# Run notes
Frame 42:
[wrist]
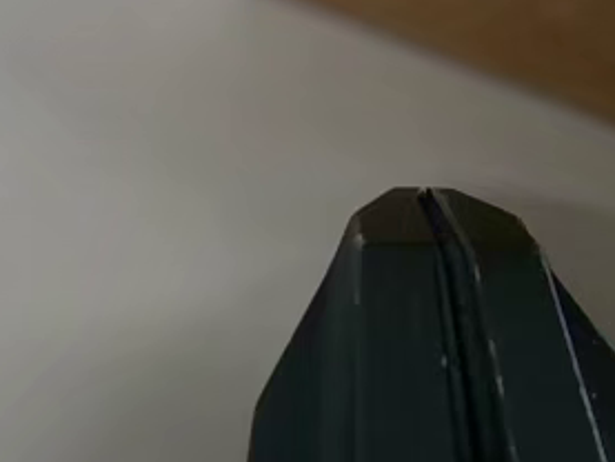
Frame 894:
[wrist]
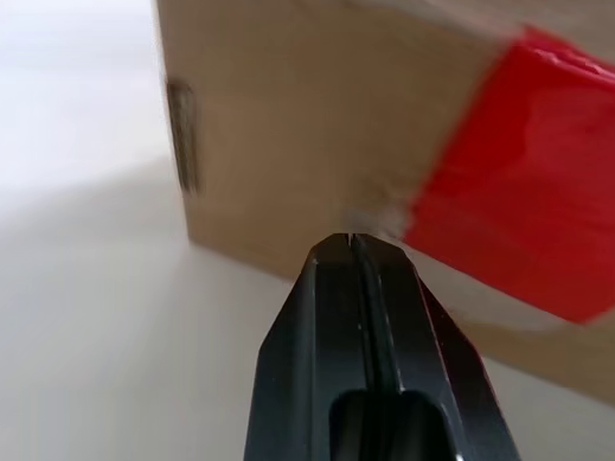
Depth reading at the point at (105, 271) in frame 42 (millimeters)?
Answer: 104 mm
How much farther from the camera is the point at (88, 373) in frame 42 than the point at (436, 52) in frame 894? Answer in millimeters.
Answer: 33 mm
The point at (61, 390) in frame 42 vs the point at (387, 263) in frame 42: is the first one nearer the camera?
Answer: No
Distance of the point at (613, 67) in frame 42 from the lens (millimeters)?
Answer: 112 mm
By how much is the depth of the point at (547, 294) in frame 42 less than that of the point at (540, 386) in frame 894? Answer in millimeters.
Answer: 41 mm
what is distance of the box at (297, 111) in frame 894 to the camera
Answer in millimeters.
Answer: 77 mm
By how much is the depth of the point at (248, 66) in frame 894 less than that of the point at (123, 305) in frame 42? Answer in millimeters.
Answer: 27 mm
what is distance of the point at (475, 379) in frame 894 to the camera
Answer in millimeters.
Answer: 61 mm
